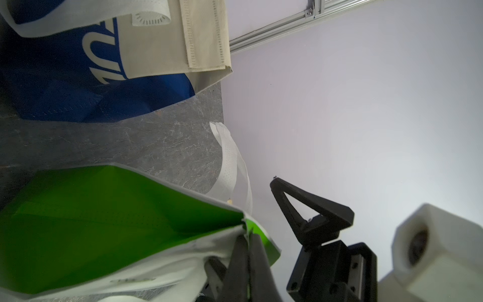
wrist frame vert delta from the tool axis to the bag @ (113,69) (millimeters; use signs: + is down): -79
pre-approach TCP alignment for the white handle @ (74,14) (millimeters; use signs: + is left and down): +124, -114
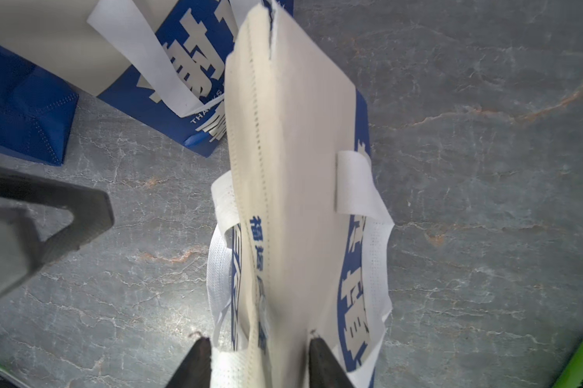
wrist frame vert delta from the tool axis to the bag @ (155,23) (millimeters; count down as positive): -112
